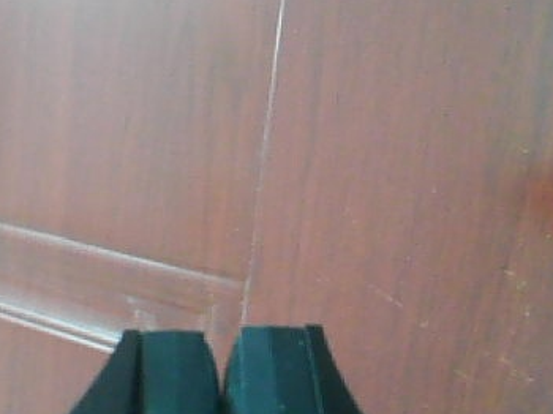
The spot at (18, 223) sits 0.307 m from the camera.
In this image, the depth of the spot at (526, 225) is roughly 0.247 m.
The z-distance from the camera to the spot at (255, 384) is 0.094 m.
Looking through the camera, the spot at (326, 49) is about 0.260 m away.
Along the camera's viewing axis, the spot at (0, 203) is 0.307 m out.
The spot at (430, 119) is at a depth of 0.248 m.
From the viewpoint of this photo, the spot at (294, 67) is 0.263 m away.
